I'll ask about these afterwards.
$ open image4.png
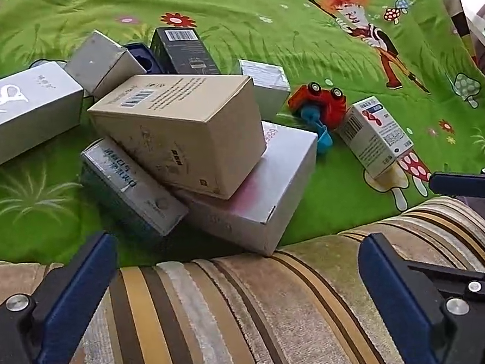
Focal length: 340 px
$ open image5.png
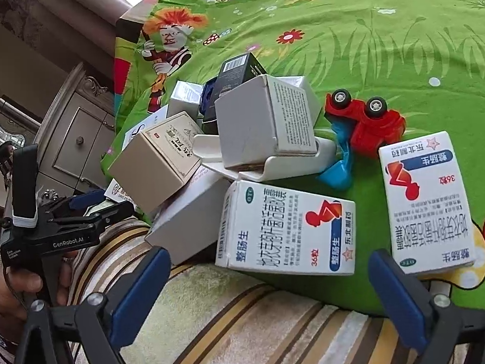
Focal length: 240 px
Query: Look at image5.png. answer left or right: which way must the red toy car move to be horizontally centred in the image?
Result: Left
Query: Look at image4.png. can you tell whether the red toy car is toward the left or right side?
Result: Right
